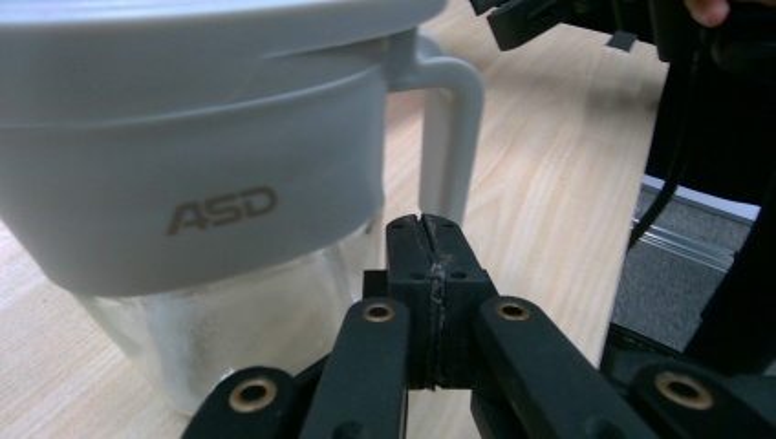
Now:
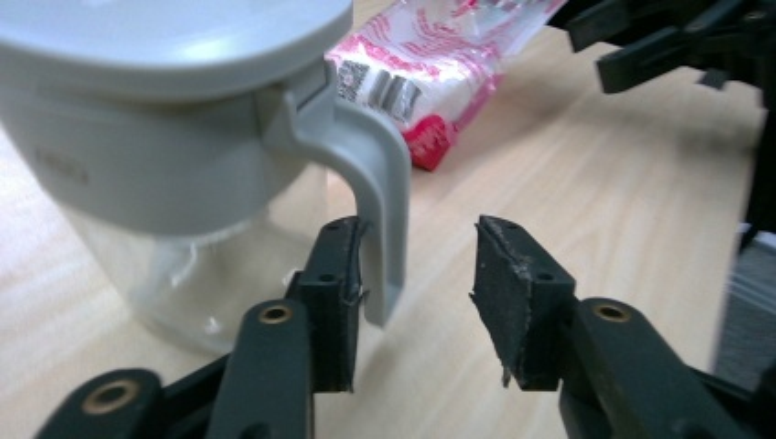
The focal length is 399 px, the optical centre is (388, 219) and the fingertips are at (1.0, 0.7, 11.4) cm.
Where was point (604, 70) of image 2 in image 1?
[495, 24]
